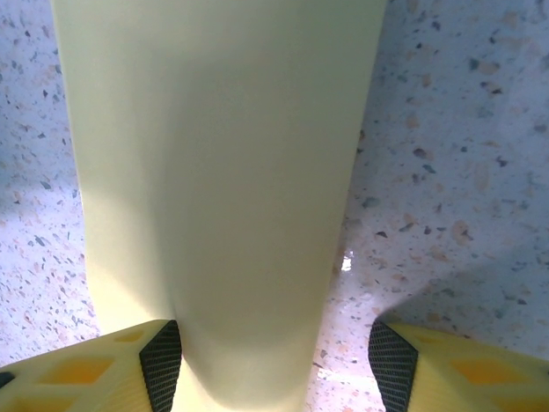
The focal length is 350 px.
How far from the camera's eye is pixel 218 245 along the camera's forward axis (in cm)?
9.6

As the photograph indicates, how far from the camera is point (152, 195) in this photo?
0.319 feet

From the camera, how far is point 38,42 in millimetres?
94

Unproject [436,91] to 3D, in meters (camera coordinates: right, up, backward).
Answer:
(0.031, 0.022, -0.065)

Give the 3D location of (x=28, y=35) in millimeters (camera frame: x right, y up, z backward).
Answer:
(-68, 47, -94)

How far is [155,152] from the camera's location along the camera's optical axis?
92 mm

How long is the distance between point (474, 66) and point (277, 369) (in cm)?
9.5

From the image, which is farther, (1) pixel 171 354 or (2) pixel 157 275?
(2) pixel 157 275

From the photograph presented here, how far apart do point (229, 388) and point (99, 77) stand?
10.4cm

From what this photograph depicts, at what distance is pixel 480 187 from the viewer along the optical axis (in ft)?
0.226

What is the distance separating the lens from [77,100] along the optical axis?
96 mm

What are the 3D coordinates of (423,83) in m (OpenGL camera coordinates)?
(0.029, 0.023, -0.066)

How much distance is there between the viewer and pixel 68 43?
9.0cm

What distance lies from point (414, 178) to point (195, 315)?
0.077 meters

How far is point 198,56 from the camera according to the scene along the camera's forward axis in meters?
0.078

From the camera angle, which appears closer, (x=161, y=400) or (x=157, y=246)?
(x=161, y=400)

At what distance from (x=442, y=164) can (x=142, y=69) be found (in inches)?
2.85

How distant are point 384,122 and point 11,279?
0.536 feet

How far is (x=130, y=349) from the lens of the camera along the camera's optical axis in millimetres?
71

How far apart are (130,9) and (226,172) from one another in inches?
1.72
